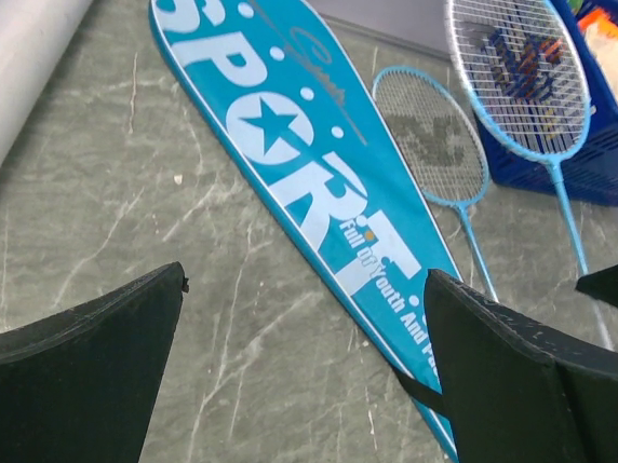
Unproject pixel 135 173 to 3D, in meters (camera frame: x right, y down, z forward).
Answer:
(-0.169, -0.057, 0.413)

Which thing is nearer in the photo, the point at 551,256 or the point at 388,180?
the point at 388,180

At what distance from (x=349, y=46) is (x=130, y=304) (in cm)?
60.6

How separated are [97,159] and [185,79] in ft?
0.426

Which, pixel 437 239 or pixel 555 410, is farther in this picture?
pixel 437 239

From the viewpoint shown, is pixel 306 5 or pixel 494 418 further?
pixel 306 5

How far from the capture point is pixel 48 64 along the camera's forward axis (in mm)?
378

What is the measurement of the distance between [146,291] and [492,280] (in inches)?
21.11

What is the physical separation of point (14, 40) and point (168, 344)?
34.7 cm

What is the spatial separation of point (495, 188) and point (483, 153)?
6.0cm

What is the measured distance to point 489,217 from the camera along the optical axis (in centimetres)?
61.4

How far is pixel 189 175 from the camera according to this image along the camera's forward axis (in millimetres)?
437

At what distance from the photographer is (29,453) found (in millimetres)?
75

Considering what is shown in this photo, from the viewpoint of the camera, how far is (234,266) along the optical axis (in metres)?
0.420

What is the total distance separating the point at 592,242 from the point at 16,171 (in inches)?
32.14

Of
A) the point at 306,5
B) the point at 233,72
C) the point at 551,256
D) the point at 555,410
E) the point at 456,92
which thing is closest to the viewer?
the point at 555,410

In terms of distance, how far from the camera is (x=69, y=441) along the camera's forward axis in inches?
3.31

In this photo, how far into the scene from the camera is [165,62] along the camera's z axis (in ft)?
1.557

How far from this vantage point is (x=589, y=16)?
0.617 metres

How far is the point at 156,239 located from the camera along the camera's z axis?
1.304ft

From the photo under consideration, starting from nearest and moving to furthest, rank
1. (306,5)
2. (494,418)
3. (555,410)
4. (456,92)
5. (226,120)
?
(555,410) → (494,418) → (226,120) → (306,5) → (456,92)

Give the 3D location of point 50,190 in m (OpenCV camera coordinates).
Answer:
(-0.228, -0.036, 0.374)

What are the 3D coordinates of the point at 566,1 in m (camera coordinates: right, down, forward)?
(0.331, -0.296, 0.525)
